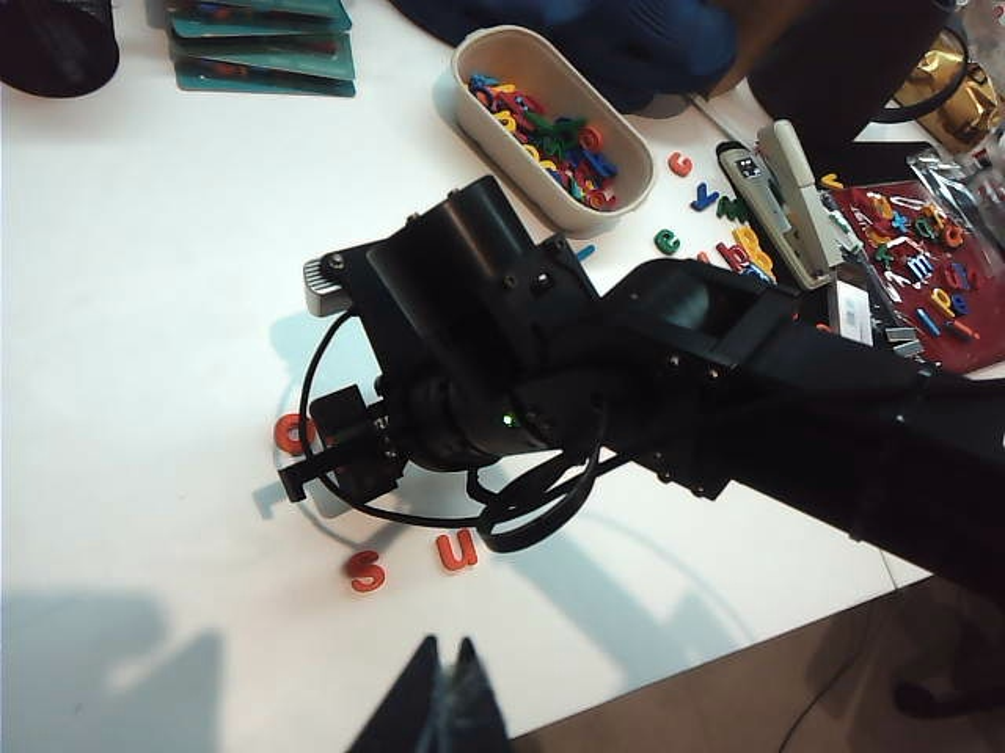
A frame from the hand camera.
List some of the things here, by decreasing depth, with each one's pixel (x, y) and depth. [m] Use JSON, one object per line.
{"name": "gold foil package", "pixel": [974, 110], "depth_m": 0.860}
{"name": "black mug", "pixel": [834, 72], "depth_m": 0.702}
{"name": "grey stapler", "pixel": [776, 185], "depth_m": 0.689}
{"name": "red plastic letter", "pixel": [679, 163], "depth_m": 0.684}
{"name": "beige plastic container", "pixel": [518, 55], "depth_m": 0.612}
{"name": "teal plastic packet", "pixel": [328, 57], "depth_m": 0.557}
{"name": "teal plastic packet", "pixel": [192, 74], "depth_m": 0.517}
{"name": "teal plastic packet", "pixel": [190, 24], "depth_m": 0.502}
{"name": "red plastic letter", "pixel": [451, 562], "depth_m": 0.445}
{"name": "red plastic letter", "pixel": [363, 571], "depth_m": 0.424}

